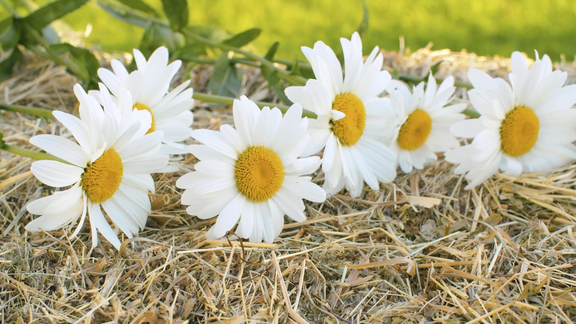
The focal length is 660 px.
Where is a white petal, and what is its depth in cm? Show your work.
Pixel: (61, 148)
Endpoints: (33, 136), (88, 160)
Apparent span = sqrt((88 - 33)^2 + (160 - 136)^2) = 60 px
Physical span ≈ 2.6 cm
Distance from the camera = focal length * physical span / apparent span = 660 * 2.6 / 60 = 28.6 cm
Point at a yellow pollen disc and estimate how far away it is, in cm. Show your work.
Pixel: (259, 173)
Endpoints: (259, 146), (259, 202)
Apparent span = 202 - 146 = 56 px
Physical span ≈ 2.6 cm
Distance from the camera = focal length * physical span / apparent span = 660 * 2.6 / 56 = 30.6 cm
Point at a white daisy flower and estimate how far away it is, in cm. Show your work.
Pixel: (347, 116)
Endpoints: (340, 38), (359, 194)
Apparent span = sqrt((359 - 340)^2 + (194 - 38)^2) = 157 px
Physical span ≈ 8.1 cm
Distance from the camera = focal length * physical span / apparent span = 660 * 8.1 / 157 = 34.1 cm
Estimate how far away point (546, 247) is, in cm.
34.0
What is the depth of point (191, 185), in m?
0.302
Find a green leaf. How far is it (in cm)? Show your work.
Pixel: (274, 76)
Endpoints: (270, 46), (284, 103)
Apparent span = sqrt((284 - 270)^2 + (103 - 46)^2) = 59 px
Physical span ≈ 3.7 cm
Distance from the camera = focal length * physical span / apparent span = 660 * 3.7 / 59 = 41.4 cm
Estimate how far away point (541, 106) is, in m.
0.368
